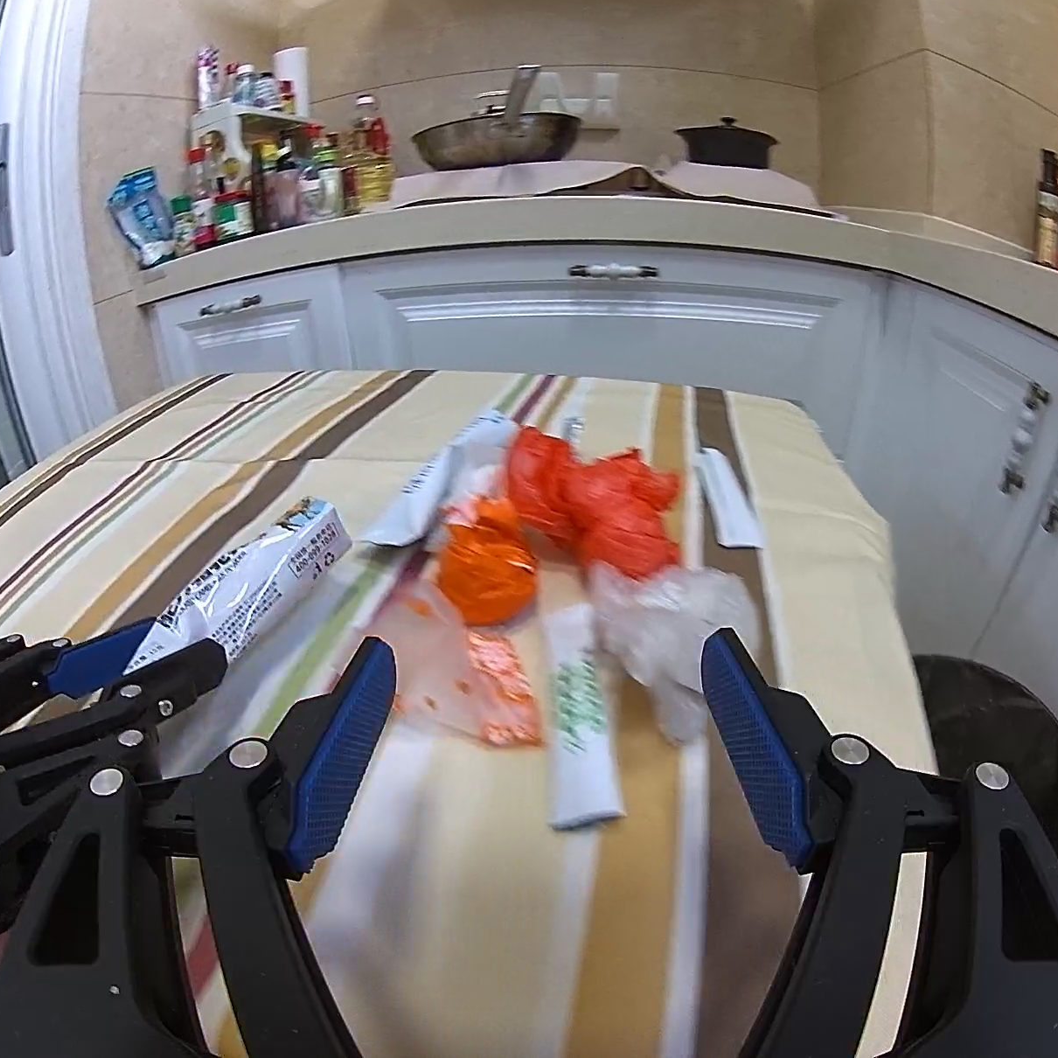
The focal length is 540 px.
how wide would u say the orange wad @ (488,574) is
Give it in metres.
0.041 m
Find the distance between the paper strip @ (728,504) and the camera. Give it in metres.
0.278 m
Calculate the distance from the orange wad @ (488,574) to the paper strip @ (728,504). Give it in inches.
5.7 in
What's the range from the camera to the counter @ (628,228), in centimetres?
61.9 cm
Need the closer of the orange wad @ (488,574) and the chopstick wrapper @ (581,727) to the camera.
the chopstick wrapper
